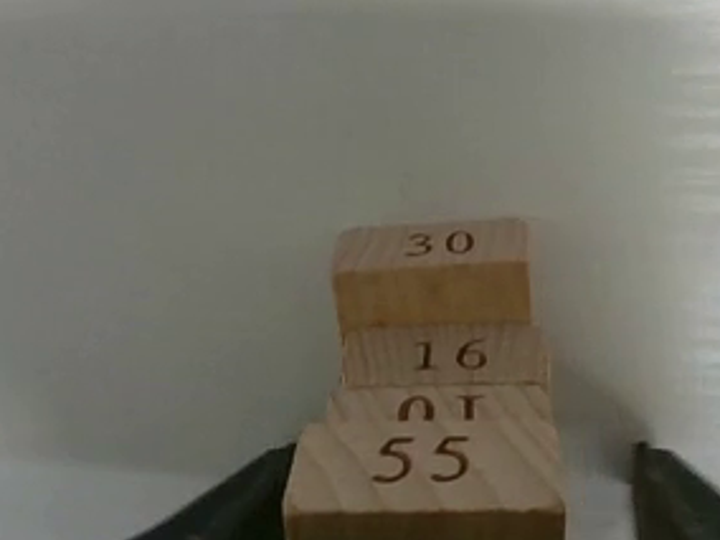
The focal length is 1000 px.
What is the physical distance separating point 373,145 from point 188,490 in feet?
0.204

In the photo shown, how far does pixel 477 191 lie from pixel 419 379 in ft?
0.105

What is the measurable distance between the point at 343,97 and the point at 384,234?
0.059 feet

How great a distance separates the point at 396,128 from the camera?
128mm

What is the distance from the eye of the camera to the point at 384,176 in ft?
0.430

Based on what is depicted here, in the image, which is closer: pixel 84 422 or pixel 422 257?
pixel 422 257

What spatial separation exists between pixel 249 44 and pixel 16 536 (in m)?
0.088

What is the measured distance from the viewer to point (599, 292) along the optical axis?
0.440ft

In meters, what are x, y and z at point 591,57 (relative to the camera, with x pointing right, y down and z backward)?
(0.029, -0.026, -0.122)

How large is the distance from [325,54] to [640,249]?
0.157ft

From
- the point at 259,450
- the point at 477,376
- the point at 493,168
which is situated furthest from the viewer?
the point at 259,450

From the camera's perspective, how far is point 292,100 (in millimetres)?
128

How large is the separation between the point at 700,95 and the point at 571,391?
0.150 feet

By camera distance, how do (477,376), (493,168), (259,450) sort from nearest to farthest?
(477,376) → (493,168) → (259,450)

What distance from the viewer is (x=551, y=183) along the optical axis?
129mm

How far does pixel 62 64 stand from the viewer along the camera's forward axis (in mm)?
130

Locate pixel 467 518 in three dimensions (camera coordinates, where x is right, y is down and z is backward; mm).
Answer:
(9, 22, -85)

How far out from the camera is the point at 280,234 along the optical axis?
13.6 centimetres

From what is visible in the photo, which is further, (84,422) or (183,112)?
(84,422)

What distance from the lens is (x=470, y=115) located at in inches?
4.98

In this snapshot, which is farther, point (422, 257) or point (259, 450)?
point (259, 450)

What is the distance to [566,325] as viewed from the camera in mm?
137

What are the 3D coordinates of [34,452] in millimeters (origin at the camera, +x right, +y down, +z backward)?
(-48, 28, -155)
